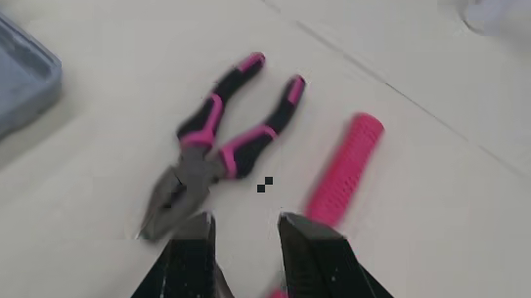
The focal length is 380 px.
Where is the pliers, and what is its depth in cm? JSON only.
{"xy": [182, 188], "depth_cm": 19.5}
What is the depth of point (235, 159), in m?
0.21
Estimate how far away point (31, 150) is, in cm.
19.6
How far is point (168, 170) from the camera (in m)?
0.20
